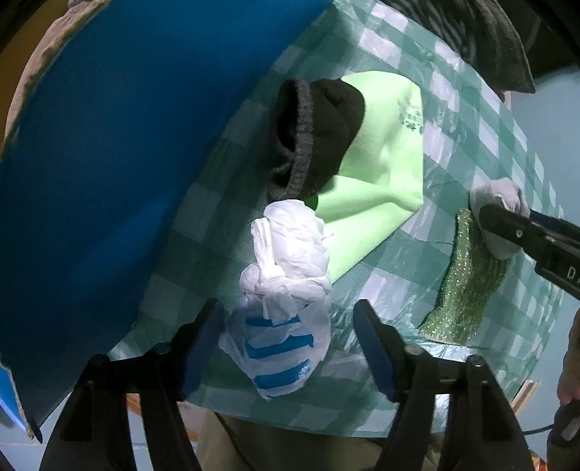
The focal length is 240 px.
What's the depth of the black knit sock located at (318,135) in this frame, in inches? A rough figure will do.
3 inches
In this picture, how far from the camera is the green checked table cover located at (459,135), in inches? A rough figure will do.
6 inches
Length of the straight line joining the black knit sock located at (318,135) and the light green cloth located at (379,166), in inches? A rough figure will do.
2 inches
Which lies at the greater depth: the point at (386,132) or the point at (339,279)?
the point at (339,279)
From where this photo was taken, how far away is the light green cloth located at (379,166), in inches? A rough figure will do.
5 inches
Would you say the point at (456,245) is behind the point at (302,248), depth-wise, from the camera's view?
yes
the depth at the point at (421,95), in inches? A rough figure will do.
5 inches
